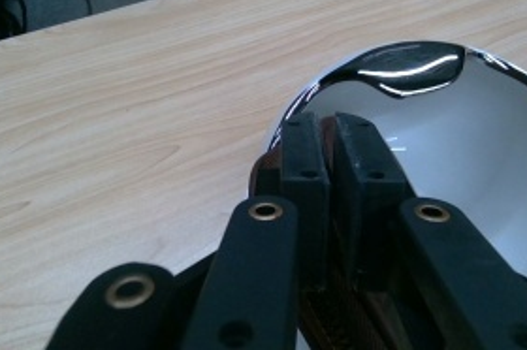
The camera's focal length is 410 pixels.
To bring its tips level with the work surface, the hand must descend 13.4 cm.
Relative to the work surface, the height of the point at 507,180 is 5.7 cm.
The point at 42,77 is 0.0 cm above the work surface.
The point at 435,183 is 3.6 cm above the work surface.
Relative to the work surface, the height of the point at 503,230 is 4.6 cm.
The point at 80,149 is 0.0 cm above the work surface.
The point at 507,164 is 6.2 cm above the work surface.
